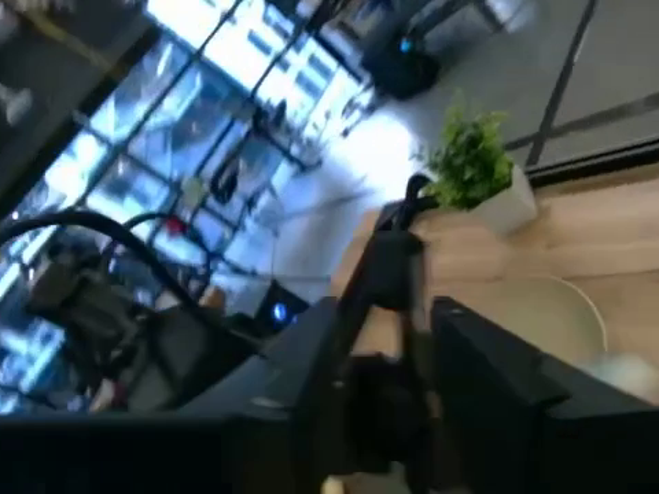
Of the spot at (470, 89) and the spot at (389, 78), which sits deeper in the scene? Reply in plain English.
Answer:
Of the spot at (470, 89) and the spot at (389, 78), the one with the larger depth is the spot at (389, 78).
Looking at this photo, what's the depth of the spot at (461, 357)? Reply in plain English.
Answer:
Along the camera's viewing axis, the spot at (461, 357) is 0.09 m out.
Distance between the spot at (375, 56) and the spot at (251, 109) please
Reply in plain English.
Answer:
The segment joining the spot at (375, 56) and the spot at (251, 109) has a length of 1.54 m.
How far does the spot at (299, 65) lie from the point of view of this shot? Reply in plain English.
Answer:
The camera sees the spot at (299, 65) at a depth of 4.51 m.
